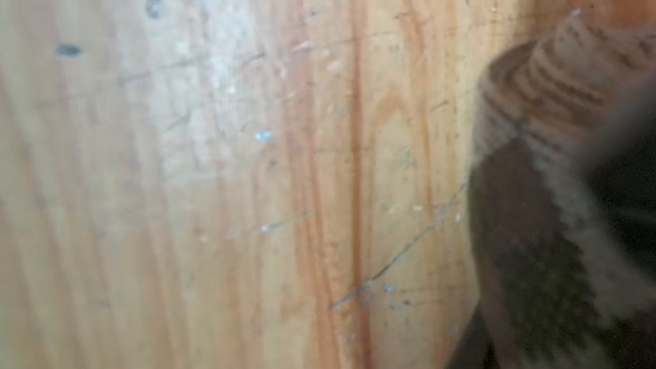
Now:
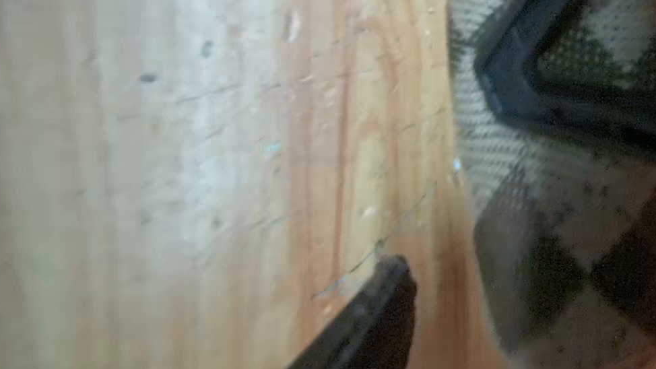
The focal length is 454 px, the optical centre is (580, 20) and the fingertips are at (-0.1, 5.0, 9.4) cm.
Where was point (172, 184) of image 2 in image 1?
[129, 187]
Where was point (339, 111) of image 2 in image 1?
[349, 87]
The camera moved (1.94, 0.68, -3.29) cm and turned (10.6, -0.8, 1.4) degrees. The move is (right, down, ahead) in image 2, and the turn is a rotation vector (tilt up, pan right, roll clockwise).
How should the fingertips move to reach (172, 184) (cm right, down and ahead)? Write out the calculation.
In image 1: (129, 187)
Lens distortion: small
Corrected for the turn = (129, 187) rotated by (-10.6, 0.8, -1.4) degrees = (106, 300)
Parallax in y = 300 - 184 = 116 px
Pixels from centre = 300 - 20 = 280 px
Depth = (focal length * move down - pixels from centre * move ahead) / parallax = (454 * 0.68 - 280 * (-3.29)) / 116 = (308.72 - (-921.2)) / 116 = 1229.92 / 116 = 10.6 cm
Right of the camera ~ -9.5 cm
Down from the camera ~ 3.6 cm
Offset = (right, down, depth) - fingertips = (-9.5, 3.6, 10.6) - (-0.1, 5.0, 9.4) = (-9.4, -1.4, 1.2) cm
Would the fingertips close on that exact spot? no
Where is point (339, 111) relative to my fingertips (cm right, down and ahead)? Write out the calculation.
In image 1: (349, 87)
Lens distortion: small
Corrected for the turn = (349, 87) rotated by (-10.6, 0.8, -1.4) degrees = (349, 181)
Parallax in y = 181 - 111 = 70 px
Pixels from centre = 181 - 20 = 161 px
Depth = (focal length * move down - pixels from centre * move ahead) / parallax = (454 * 0.68 - 161 * (-3.29)) / 70 = (308.72 - (-529.69)) / 70 = 838.41 / 70 = 12.0 cm
Right of the camera = (x - centre x) * depth / focal length = (339 - 580) * 12.0 / 454 = -6.4 cm
Down from the camera = (y - centre y) * depth / focal length = (111 - 20) * 12.0 / 454 = 2.4 cm
Offset = (right, down, depth) - fingertips = (-6.4, 2.4, 12.0) - (-0.1, 5.0, 9.4) = (-6.3, -2.6, 2.6) cm
Would the fingertips close on that exact spot? no
